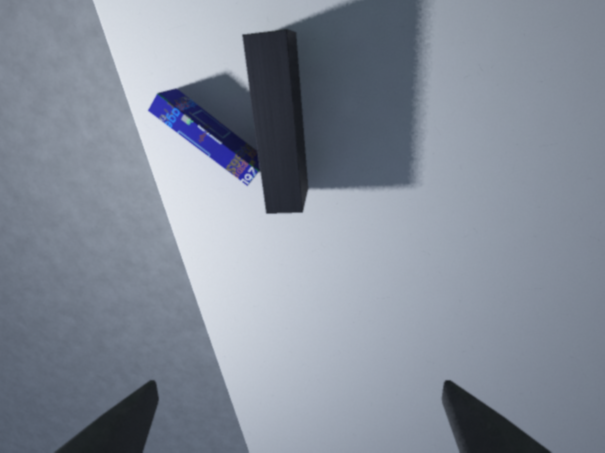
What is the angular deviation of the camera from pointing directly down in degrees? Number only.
27
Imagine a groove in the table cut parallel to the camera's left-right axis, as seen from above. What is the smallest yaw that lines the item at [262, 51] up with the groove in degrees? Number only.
85
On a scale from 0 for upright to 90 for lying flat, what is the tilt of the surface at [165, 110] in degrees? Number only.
90
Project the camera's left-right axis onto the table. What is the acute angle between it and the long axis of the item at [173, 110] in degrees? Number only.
38
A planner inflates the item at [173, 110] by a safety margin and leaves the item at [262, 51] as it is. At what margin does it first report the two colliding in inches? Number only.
0.2
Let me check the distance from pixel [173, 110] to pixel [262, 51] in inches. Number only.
3.9
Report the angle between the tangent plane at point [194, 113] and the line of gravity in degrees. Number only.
0
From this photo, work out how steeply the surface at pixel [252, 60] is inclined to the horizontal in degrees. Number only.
0
